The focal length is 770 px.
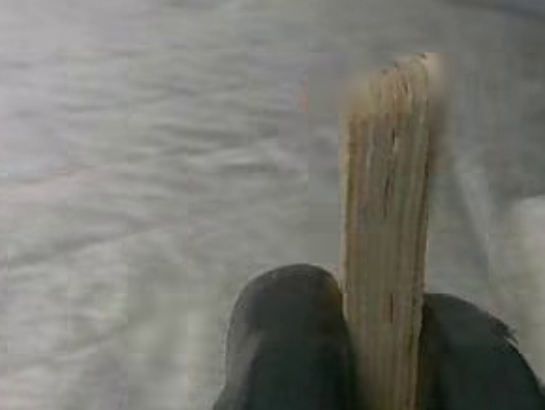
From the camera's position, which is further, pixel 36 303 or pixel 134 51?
pixel 134 51

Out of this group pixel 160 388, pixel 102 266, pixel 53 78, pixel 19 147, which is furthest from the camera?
pixel 53 78

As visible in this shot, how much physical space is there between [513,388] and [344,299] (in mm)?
21

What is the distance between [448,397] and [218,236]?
0.595 meters

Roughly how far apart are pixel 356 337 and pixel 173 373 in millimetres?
466

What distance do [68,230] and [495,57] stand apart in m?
0.724

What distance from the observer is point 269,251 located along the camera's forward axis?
0.663 m

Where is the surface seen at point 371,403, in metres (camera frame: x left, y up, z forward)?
(-0.011, -0.021, 0.081)

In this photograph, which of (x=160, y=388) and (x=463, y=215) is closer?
(x=160, y=388)

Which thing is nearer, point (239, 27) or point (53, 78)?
point (53, 78)

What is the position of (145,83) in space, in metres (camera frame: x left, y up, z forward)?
(0.137, 0.130, 0.850)

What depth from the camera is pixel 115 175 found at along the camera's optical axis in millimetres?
703

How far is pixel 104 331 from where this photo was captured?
549 millimetres

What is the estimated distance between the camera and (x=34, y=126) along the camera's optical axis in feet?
2.428

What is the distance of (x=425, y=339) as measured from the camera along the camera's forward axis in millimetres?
82

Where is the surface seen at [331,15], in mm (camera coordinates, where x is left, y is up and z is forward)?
(-85, 267, 1106)

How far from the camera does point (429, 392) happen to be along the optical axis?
0.076 meters

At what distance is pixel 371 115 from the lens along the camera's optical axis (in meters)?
0.084

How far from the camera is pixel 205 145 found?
774 millimetres

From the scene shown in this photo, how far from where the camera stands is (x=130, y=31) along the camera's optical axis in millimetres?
939

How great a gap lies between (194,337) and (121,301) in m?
0.063

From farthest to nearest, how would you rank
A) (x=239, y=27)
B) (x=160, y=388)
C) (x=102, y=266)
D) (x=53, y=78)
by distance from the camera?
(x=239, y=27) > (x=53, y=78) > (x=102, y=266) > (x=160, y=388)
